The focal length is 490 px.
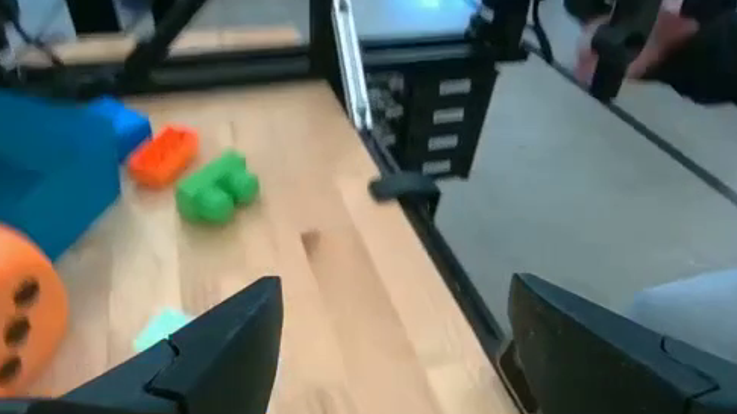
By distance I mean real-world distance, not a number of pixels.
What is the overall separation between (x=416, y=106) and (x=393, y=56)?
2.95 inches

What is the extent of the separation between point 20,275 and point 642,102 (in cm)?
276.9

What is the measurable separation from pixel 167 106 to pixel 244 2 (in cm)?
32.7

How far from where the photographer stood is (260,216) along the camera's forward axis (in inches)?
15.87

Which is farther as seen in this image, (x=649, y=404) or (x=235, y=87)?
(x=235, y=87)

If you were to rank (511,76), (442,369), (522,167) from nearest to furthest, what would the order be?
(442,369)
(522,167)
(511,76)

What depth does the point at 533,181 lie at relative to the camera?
74.84 inches

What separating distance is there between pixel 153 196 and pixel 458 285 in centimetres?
26.3

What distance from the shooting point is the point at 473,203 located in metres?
1.77

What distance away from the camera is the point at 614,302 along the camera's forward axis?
1.49 meters

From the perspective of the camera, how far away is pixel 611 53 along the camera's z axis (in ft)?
1.33

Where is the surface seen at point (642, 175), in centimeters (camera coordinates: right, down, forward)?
(109.1, -12.8, 199.9)

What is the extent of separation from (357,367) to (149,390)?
261 millimetres

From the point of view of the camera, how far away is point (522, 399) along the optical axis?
0.29 m

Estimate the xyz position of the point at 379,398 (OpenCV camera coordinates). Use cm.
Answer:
(0.6, 11.4, 29.3)

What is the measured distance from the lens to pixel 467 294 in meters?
0.36

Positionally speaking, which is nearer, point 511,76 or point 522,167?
point 522,167

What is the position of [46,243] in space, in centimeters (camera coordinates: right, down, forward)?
(-22.5, 2.5, 33.0)

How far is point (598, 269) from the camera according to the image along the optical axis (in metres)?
1.58

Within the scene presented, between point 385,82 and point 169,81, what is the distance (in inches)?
10.26

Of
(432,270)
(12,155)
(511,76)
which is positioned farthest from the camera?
(511,76)

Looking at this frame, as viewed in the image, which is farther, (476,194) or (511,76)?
(511,76)

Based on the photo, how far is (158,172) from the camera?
0.41m
